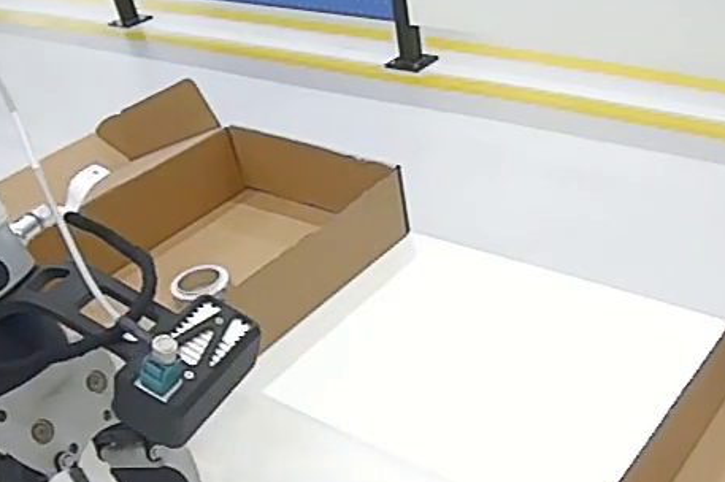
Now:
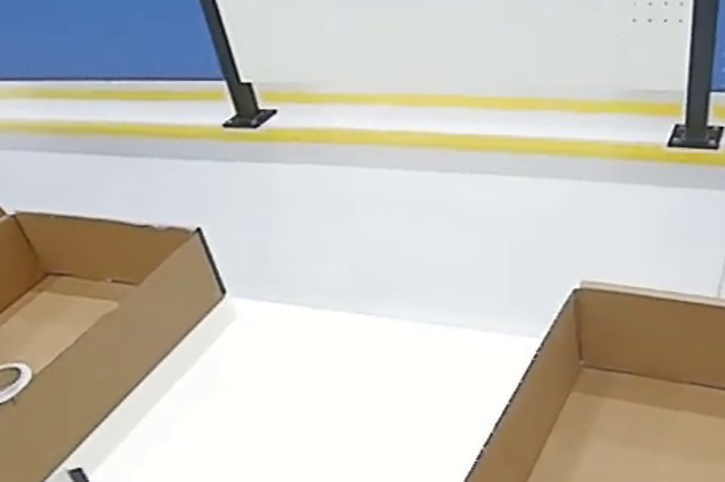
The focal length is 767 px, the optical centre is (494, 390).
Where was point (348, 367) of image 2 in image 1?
[524, 313]
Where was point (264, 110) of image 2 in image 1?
[426, 55]
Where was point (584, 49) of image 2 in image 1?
out of view
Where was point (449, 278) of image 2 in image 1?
[584, 244]
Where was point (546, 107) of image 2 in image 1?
[703, 87]
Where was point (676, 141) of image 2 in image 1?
out of view
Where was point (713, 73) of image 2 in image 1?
out of view
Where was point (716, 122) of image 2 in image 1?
out of view
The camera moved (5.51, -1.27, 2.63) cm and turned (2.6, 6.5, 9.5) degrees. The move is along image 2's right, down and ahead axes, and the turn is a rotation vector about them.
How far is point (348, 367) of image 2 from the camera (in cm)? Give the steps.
Match in image 1: (524, 313)
Lens distortion: small
With the camera's turn undone = (524, 313) rotated by (-2.6, -6.5, -9.5) degrees = (427, 351)
Shift in x = 427 − 348 = 79 px
Pixels from centre = 427 − 494 = -67 px
Depth = (focal length × move right − pixels from centre × move ahead) ÷ shift = (767 × 5.51 − (-67) × 2.63) ÷ 79 = (4226.17 − (-176.21)) ÷ 79 = 4402.38 ÷ 79 = 55.7 cm
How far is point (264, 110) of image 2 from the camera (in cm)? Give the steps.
Match in image 1: (426, 55)
Lens distortion: too large to triangulate
Depth ≈ 232.6 cm
